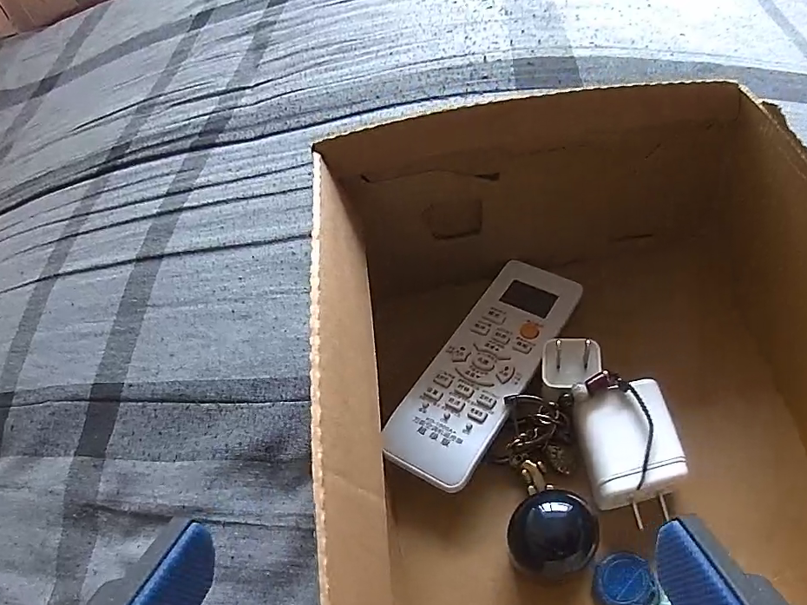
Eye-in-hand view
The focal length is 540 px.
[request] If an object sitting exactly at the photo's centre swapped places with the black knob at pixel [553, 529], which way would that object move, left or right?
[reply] right
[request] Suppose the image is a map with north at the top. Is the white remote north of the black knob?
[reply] yes
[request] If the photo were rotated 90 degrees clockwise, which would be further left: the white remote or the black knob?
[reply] the black knob
